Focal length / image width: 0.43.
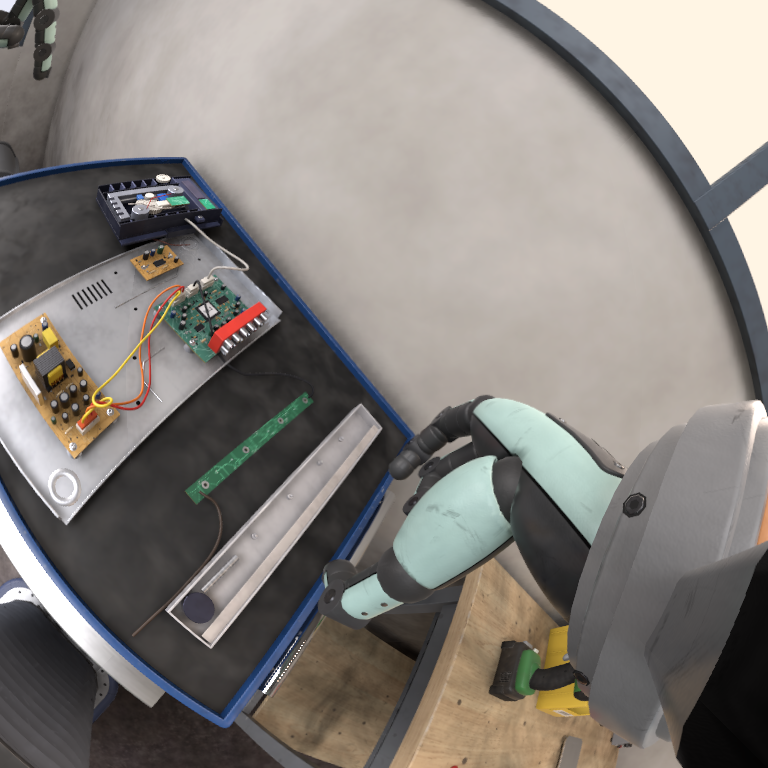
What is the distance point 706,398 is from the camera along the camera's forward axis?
313mm

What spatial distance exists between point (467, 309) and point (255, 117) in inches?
18.90

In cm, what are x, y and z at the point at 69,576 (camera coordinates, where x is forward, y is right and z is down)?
(13.5, -23.9, 14.6)

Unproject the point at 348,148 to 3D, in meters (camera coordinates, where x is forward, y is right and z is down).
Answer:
(0.377, -0.050, -0.331)

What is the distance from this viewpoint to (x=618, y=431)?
39.8cm

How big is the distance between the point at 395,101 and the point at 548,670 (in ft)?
3.043

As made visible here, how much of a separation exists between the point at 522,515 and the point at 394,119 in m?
0.468

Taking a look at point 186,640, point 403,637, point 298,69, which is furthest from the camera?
point 403,637

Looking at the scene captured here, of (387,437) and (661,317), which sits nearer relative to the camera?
(661,317)

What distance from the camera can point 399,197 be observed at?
387mm

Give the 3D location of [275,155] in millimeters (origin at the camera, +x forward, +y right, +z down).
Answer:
(418, -174, -366)

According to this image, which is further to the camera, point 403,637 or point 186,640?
point 403,637

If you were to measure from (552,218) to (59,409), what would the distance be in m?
0.542

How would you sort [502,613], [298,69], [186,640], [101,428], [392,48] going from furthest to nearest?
[502,613]
[298,69]
[392,48]
[101,428]
[186,640]

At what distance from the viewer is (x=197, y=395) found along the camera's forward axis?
0.302m

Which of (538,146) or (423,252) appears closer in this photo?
(538,146)

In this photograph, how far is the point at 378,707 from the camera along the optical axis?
776mm

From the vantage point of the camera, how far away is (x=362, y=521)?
1.167 ft

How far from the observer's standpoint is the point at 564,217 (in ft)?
1.044

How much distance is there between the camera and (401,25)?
25.6 cm

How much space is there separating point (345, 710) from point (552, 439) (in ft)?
4.168

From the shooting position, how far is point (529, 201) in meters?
0.327

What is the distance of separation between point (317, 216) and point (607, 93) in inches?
17.17
